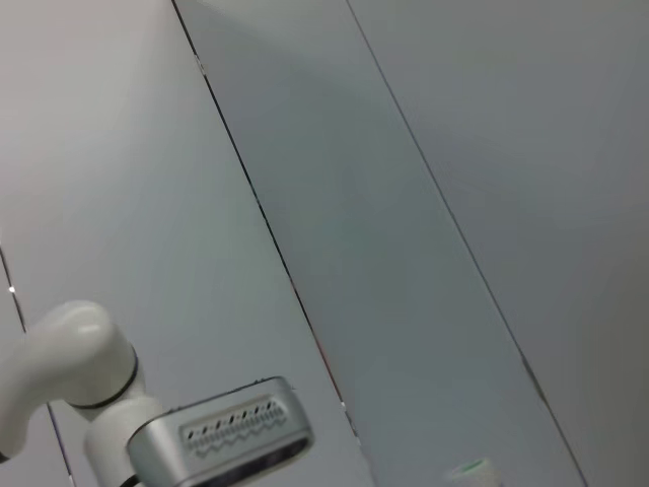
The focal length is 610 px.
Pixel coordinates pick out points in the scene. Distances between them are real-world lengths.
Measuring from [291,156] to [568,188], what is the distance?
474 millimetres

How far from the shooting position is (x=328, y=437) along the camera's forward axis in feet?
3.153

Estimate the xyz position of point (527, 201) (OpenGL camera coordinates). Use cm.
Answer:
(19.6, 4.4, -61.7)

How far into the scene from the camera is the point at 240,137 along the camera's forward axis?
1064 mm

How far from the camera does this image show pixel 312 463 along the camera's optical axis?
36.88 inches

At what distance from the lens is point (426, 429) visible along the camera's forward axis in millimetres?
834

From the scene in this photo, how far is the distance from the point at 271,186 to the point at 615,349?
60.4 centimetres

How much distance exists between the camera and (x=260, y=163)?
40.66 inches

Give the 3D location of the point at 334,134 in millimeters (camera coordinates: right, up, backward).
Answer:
(4, 153, -847)

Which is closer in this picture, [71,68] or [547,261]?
[547,261]

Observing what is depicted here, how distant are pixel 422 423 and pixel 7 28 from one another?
87.7 cm

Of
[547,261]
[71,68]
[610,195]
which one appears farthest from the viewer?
[71,68]

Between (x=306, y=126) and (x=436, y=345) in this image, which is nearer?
(x=436, y=345)

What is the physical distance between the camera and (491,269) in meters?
0.675

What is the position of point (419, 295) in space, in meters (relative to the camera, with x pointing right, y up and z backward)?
(0.112, -0.065, -0.781)

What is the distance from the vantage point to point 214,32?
105.1 centimetres

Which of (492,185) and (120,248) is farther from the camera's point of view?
(120,248)

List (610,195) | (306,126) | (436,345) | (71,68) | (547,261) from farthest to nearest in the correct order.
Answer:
1. (71,68)
2. (306,126)
3. (436,345)
4. (547,261)
5. (610,195)

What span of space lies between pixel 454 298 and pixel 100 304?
503 millimetres

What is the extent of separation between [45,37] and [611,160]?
0.886 metres

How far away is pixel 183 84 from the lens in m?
1.089

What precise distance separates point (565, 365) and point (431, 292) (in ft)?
0.612

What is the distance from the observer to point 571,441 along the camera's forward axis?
2.108ft
